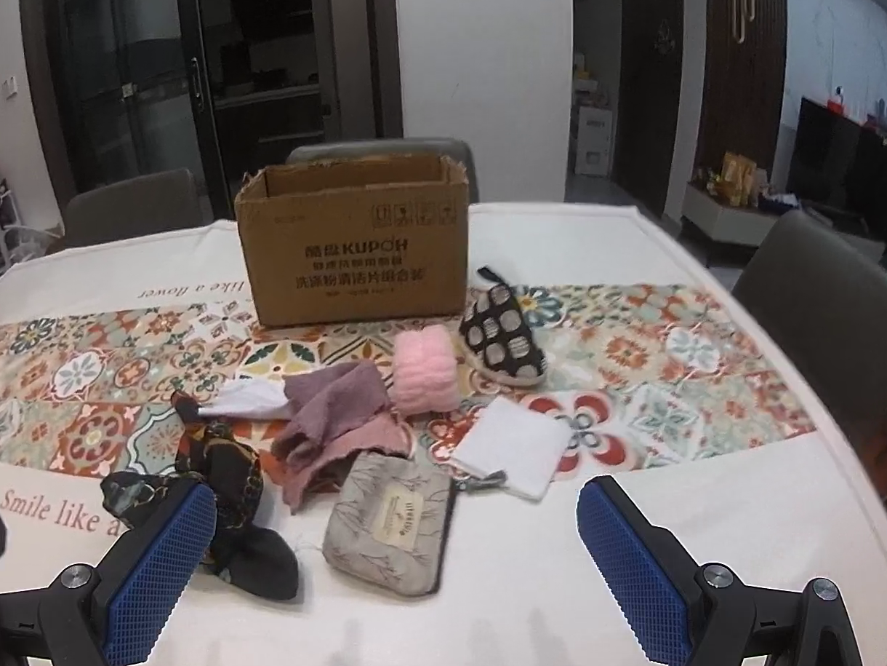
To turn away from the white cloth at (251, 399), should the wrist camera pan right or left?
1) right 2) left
1
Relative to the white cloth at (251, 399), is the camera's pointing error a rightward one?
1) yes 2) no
1
